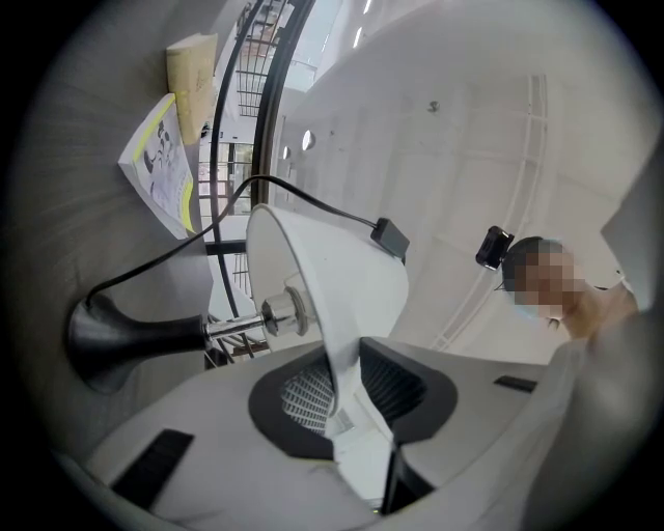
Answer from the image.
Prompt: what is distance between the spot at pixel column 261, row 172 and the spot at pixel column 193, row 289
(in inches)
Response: 20.6 in

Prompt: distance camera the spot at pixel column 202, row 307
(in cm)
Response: 42.0 cm

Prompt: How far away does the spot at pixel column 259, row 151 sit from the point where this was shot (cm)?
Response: 53.6 cm

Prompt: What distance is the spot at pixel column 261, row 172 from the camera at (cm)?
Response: 57.3 cm

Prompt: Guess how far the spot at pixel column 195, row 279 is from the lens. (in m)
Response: 0.393 m

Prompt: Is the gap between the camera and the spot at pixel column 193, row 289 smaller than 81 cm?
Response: Yep

